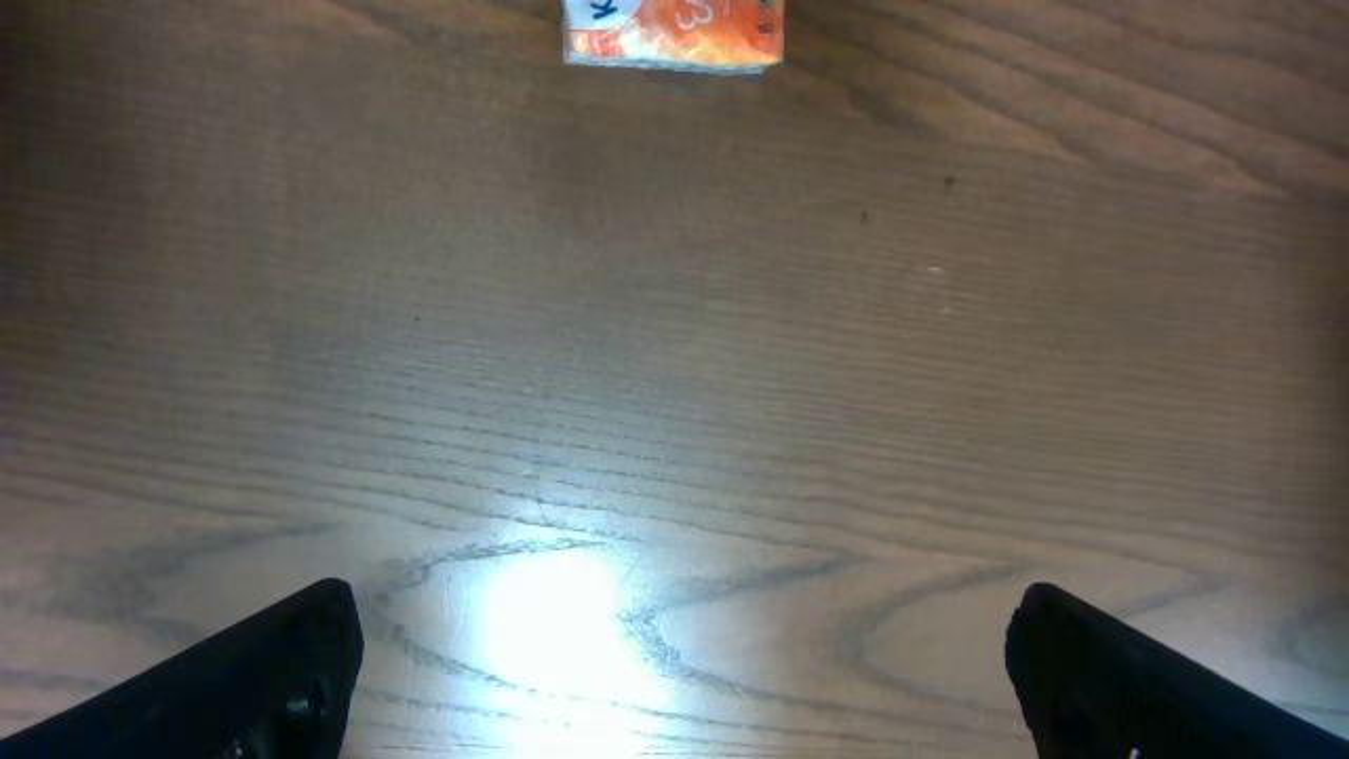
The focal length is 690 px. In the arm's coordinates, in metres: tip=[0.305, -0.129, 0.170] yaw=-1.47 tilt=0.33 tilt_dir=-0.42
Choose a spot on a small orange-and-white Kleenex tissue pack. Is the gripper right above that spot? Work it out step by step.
Small orange-and-white Kleenex tissue pack: pixel (700, 34)
Where the gripper would land: (598, 390)
Offset right in the image: about 0.033 m
Offset up in the image: about 0.124 m
Image right, in the arm's axes = (cos(yaw), sin(yaw)) = (cos(-1.47), sin(-1.47)) = (0.101, -0.995)
Image up, in the arm's axes = (-sin(yaw), cos(yaw)) = (0.995, 0.101)
Move = offset right * image right + offset up * image up = 0.033 * (0.101, -0.995) + 0.124 * (0.995, 0.101) = (0.127, -0.020) m
Goal = tip + move = (0.305, -0.129) + (0.127, -0.020) = (0.432, -0.149) m
Distance to move = sqrt(0.127^2 + (-0.020)^2) = 0.129 m
Lined up (within 0.02 m)? 0.129 >= 0.02, so no
